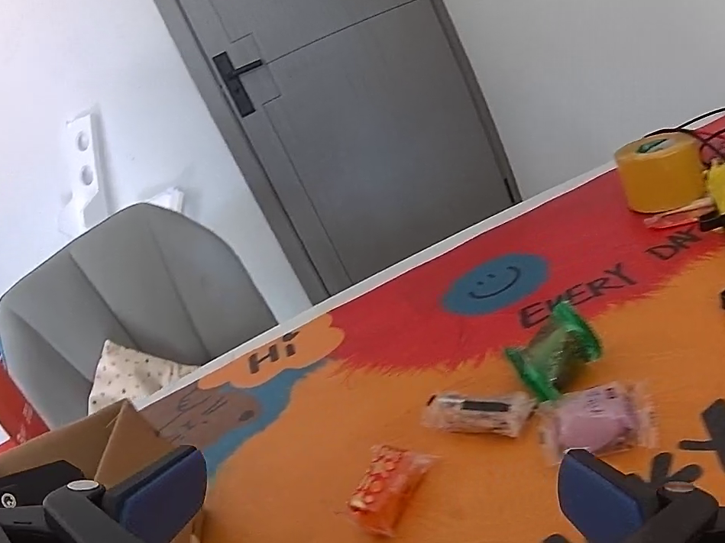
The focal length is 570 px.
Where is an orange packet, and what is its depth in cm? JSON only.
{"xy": [390, 487], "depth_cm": 29.4}
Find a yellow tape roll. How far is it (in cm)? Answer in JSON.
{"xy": [658, 174], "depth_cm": 43.6}
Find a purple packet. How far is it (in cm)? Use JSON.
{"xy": [597, 422], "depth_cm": 26.2}
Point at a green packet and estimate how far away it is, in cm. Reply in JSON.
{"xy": [555, 350], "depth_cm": 31.9}
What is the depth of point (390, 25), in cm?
177.4
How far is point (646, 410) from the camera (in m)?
0.27
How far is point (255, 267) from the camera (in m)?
2.02
